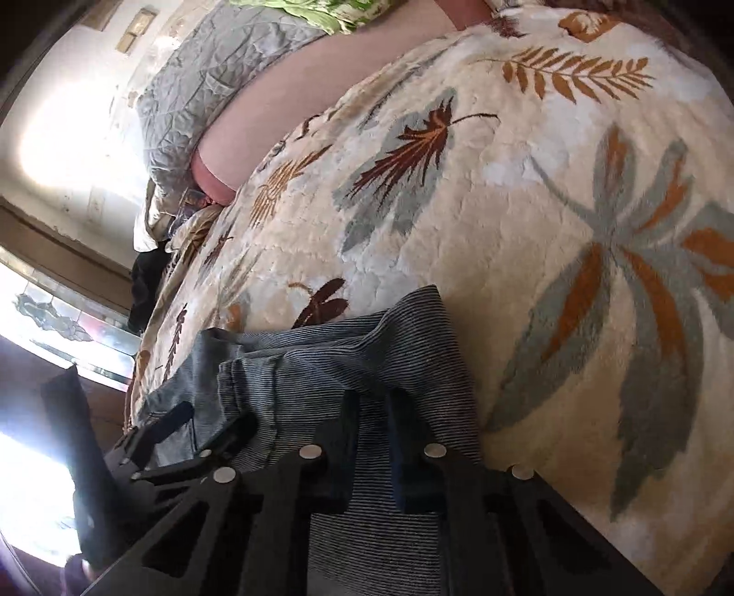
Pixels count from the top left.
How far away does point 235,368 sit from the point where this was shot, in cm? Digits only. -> 18.4
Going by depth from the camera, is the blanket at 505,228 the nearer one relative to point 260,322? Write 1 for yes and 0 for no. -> 1
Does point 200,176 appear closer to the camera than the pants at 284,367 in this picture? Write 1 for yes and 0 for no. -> 0
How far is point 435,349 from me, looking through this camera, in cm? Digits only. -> 10.5
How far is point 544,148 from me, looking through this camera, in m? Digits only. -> 0.110
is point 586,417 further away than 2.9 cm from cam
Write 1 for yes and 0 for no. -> 1
